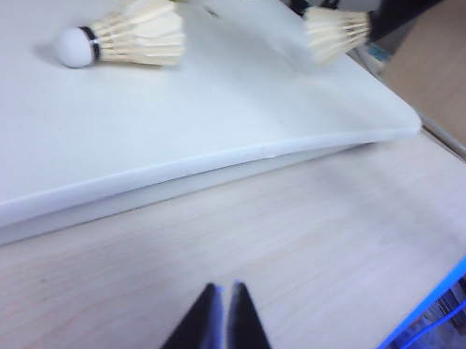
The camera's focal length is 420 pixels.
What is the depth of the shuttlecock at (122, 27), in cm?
29.1
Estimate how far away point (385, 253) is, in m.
0.394
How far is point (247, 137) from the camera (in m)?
0.336
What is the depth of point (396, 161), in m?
0.555
